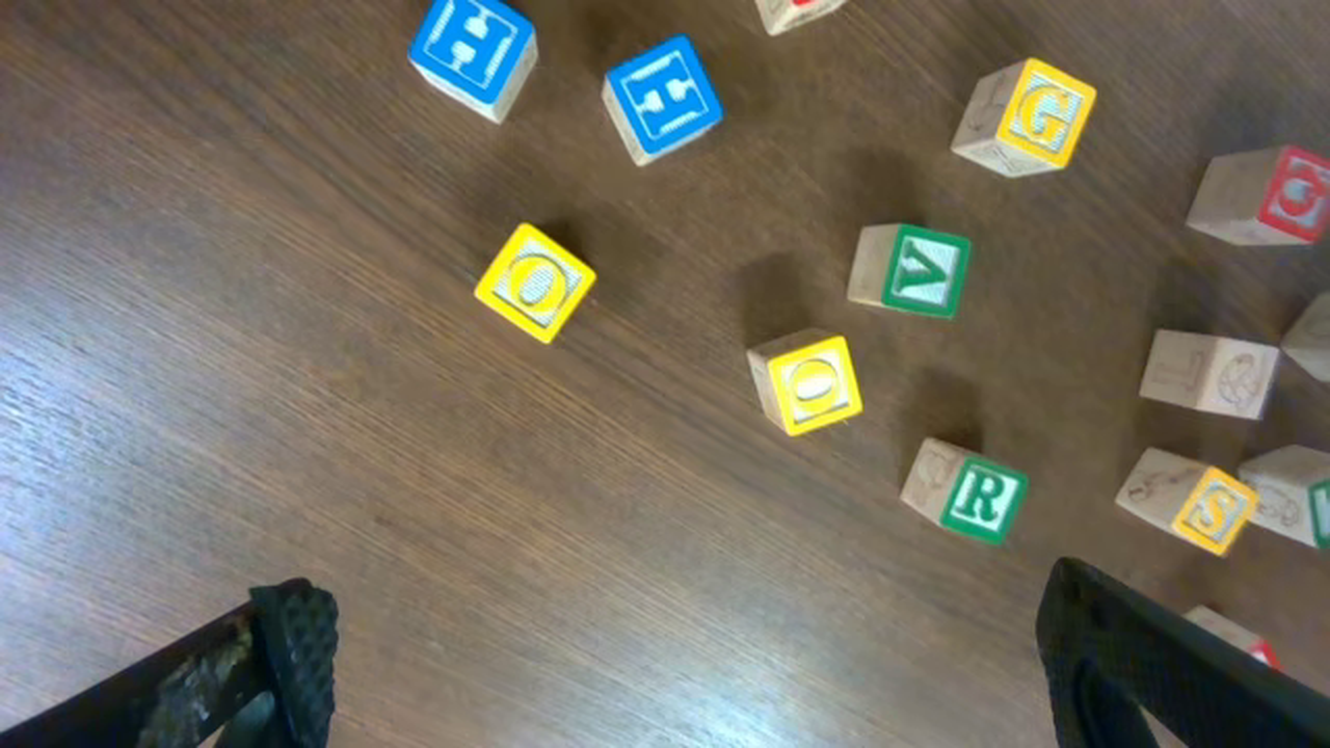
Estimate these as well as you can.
Question: In a left-right flipped copy of this picture, which side would the yellow block seen at (537, 281) be on relative to the wooden letter block seen at (1258, 206), right or left? Answer in JSON.
Answer: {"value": "right"}

Question: The arm sets a ruler down so it separates the wooden letter block seen at (1258, 206) from the yellow block seen at (537, 281). Which side of the ruler is the yellow block seen at (537, 281) on in the image, left or right? Answer in JSON.
Answer: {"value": "left"}

